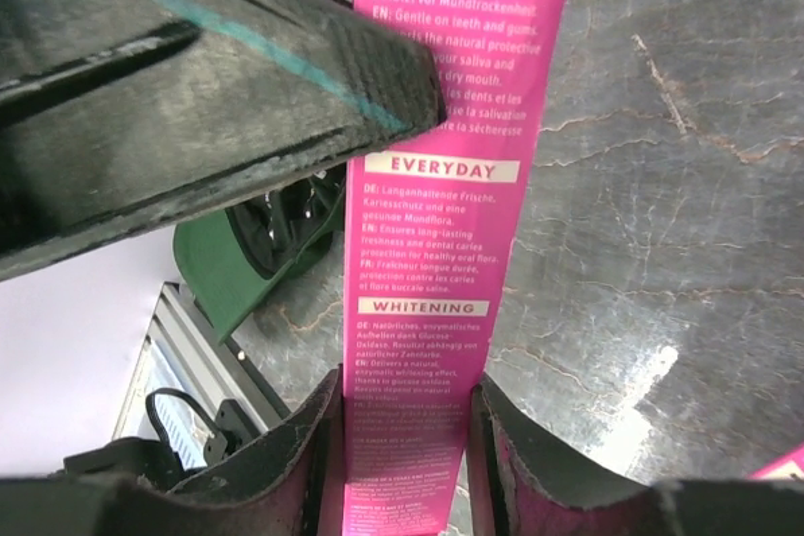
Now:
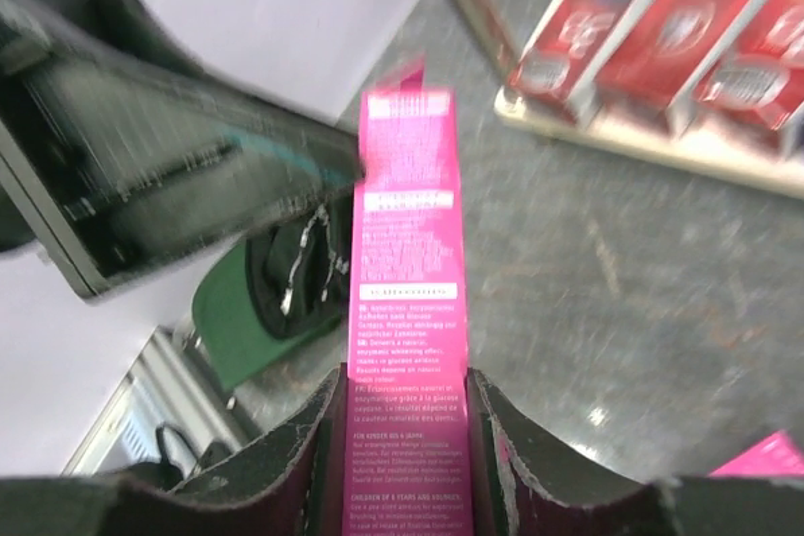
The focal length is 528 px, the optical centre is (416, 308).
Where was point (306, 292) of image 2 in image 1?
[286, 215]
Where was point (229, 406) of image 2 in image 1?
[240, 358]
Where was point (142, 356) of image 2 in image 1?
[155, 315]
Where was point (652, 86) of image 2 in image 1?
out of view
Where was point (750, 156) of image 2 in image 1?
out of view
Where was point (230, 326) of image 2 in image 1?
[218, 269]
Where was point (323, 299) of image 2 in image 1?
[307, 216]
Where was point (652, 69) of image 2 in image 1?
out of view
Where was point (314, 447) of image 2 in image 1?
on the gripper
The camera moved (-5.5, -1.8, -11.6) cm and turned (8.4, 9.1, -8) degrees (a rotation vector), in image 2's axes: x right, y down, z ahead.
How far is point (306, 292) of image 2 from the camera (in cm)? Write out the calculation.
Match in image 1: (286, 215)
Lens distortion: small
Without the rotation = (286, 215) rotated by (-8.4, -9.1, 8) degrees = (206, 267)
Disparity in x = 206 − 306 = -100 px
Pixels from centre = 206 − 416 = -210 px
Depth = (focal length × move right − pixels from centre × move ahead) ÷ disparity = (528 × (-5.5) − (-210) × (-11.6)) ÷ (-100) = (-2904 − 2436) ÷ (-100) = -5340 ÷ (-100) = 53.4 cm
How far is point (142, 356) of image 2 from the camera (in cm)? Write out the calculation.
Match in image 1: (155, 315)
Lens distortion: small
Without the rotation = (155, 315) rotated by (-8.4, -9.1, 8) degrees = (34, 351)
Disparity in x = 34 − 142 = -108 px
Pixels from centre = 34 − 416 = -382 px
Depth = (focal length × move right − pixels from centre × move ahead) ÷ disparity = (528 × (-5.5) − (-382) × (-11.6)) ÷ (-108) = (-2904 − 4431.2) ÷ (-108) = -7335.2 ÷ (-108) = 67.9 cm
